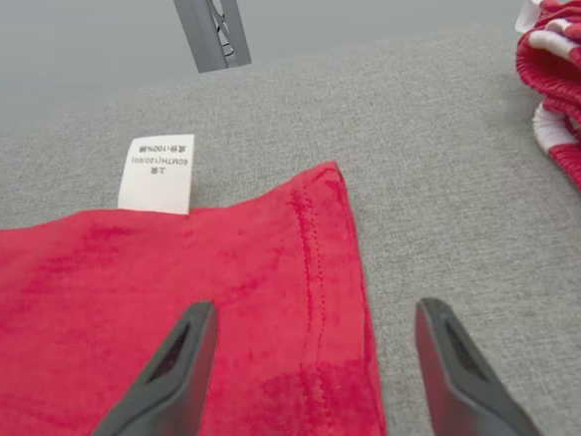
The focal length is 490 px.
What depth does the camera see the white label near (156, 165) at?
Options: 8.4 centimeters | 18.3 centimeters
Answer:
18.3 centimeters
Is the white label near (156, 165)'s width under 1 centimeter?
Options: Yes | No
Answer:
No
